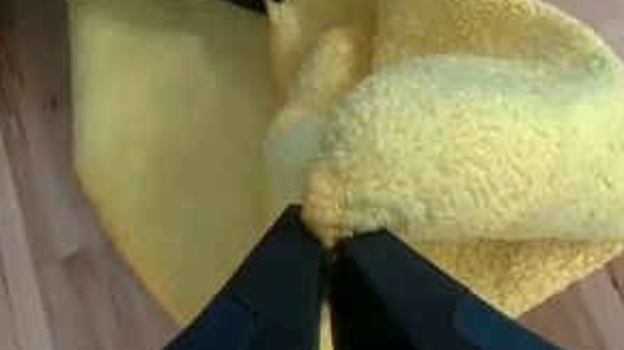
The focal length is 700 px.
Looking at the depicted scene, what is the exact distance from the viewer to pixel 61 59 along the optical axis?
254mm

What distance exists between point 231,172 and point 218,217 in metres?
0.01

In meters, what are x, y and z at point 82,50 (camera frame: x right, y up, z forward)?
(-0.081, 0.044, 0.238)

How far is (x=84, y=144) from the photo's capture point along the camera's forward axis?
0.765 feet

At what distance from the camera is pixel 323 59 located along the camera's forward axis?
21.3cm

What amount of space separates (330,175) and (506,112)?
4.2cm

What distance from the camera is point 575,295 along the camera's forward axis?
0.23 metres

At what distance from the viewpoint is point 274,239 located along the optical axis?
3.64 inches

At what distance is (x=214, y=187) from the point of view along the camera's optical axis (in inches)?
9.01

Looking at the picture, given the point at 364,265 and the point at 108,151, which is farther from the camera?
the point at 108,151

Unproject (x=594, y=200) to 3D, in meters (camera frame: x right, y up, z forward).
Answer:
(0.055, -0.005, 0.143)

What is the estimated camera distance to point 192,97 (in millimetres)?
236

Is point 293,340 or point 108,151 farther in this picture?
point 108,151

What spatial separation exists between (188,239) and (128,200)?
0.03m

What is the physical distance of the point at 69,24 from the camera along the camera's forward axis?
0.24 metres

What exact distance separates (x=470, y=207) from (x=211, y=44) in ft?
0.47

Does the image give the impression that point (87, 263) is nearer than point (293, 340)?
No

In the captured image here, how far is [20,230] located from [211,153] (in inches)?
2.94

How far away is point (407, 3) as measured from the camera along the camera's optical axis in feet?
0.63

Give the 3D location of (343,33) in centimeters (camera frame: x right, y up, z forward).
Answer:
(0.9, 4.4, 21.6)

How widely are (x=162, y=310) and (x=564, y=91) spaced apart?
0.483 feet
